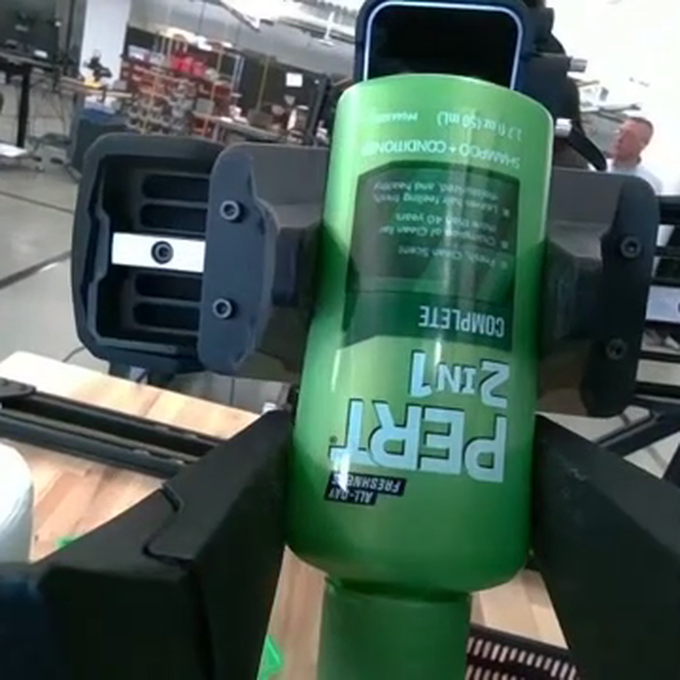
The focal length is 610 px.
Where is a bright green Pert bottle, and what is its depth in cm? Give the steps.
Location: (412, 427)
Edge pixels: (303, 372), (535, 386)
Size in pixels = sqrt((535 - 303)^2 + (386 - 372)^2) = 232 px
Physical size: about 3.6 cm
Depth = focal length * physical size / size in pixels = 610 * 3.6 / 232 = 9.5 cm
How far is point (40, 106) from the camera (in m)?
5.112
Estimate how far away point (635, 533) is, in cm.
6.7
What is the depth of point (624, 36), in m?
4.146
